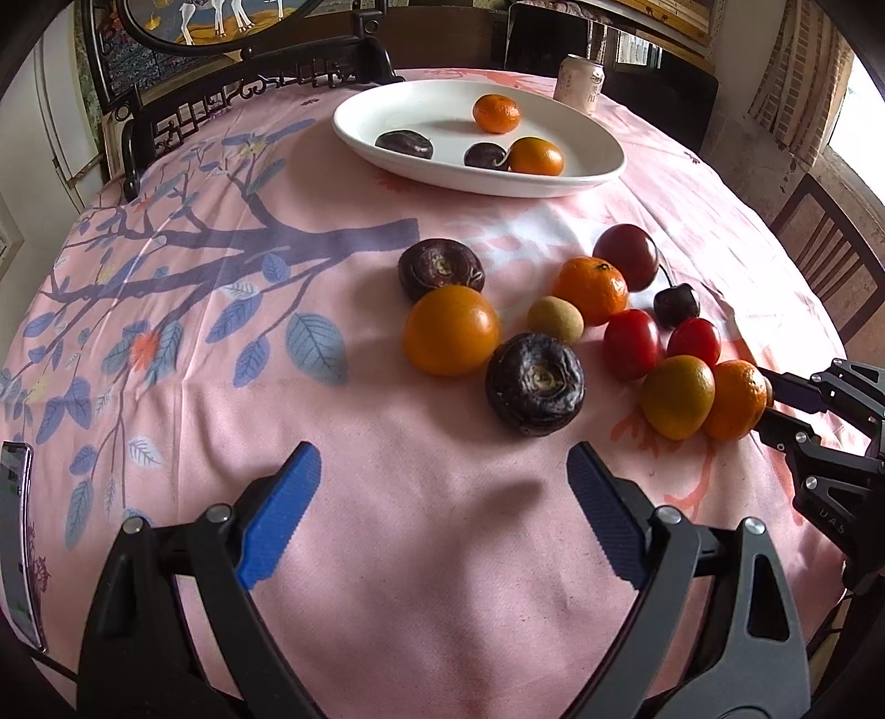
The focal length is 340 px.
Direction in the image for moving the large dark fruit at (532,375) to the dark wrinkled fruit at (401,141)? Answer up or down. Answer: up
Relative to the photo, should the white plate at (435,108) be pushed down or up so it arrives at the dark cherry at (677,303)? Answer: down
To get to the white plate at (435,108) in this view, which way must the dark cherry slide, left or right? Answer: left
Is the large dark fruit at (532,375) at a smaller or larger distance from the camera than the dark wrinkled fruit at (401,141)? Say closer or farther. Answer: closer
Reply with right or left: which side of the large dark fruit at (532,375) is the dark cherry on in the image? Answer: right
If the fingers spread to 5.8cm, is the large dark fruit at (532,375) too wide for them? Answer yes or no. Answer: no
